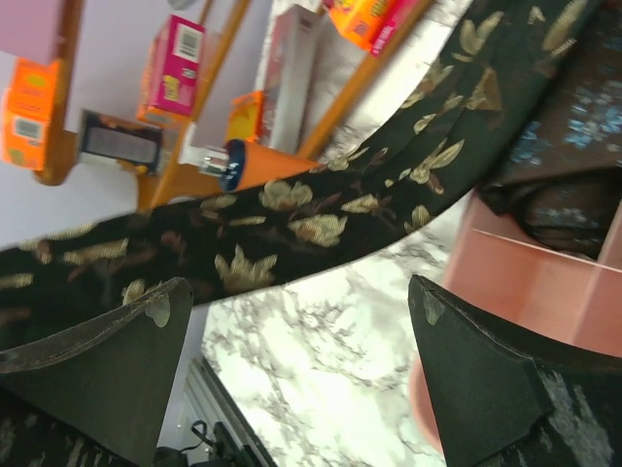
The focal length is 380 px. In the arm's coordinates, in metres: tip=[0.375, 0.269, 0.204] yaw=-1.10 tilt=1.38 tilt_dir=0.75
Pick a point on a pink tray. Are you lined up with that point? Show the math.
Pink tray: pixel (560, 296)
Spot straight below the gripper: (532, 319)
Gap right in the image ≈ 0.020 m
Gap up in the image ≈ 0.012 m
Image right, in the arm's axes = (cos(yaw), sin(yaw)) = (cos(-1.10), sin(-1.10)) = (0.454, -0.891)
Image up, in the arm's axes = (-sin(yaw), cos(yaw)) = (0.891, 0.454)
Move = gap right · image right + gap up · image up = 0.020 · (0.454, -0.891) + 0.012 · (0.891, 0.454) = (0.020, -0.012) m
New position = tip + move = (0.375, 0.269) + (0.020, -0.012) = (0.395, 0.257) m
Distance to move = √(0.020² + (-0.012)²) = 0.023 m
Lined up (within 0.02 m)? 0.023 ≥ 0.02, so no
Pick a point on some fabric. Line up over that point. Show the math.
Fabric: pixel (558, 180)
Spot straight below the gripper: (532, 319)
Gap right in the image ≈ 0.063 m
Gap up in the image ≈ 0.049 m
Image right, in the arm's axes = (cos(yaw), sin(yaw)) = (cos(-1.10), sin(-1.10)) = (0.454, -0.891)
Image up, in the arm's axes = (-sin(yaw), cos(yaw)) = (0.891, 0.454)
Move = gap right · image right + gap up · image up = 0.063 · (0.454, -0.891) + 0.049 · (0.891, 0.454) = (0.072, -0.034) m
New position = tip + move = (0.375, 0.269) + (0.072, -0.034) = (0.447, 0.235) m
Distance to move = √(0.072² + (-0.034)²) = 0.080 m
Lined up before the move (within 0.02 m)? 0.080 ≥ 0.02, so no
